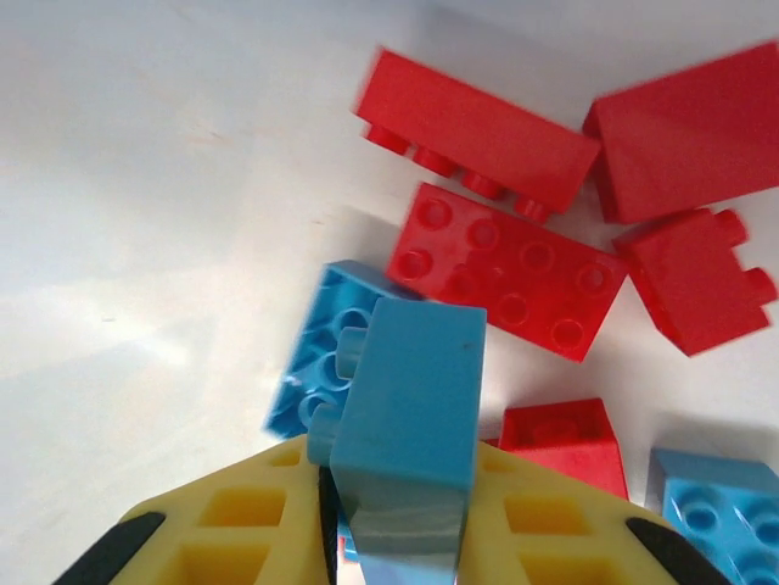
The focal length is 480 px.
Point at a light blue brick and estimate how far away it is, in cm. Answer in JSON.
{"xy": [398, 447], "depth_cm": 6.3}
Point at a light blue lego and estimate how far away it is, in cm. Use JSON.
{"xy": [718, 500], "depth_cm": 13.0}
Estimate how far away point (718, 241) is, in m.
0.11
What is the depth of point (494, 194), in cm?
12.9
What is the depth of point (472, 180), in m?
0.13
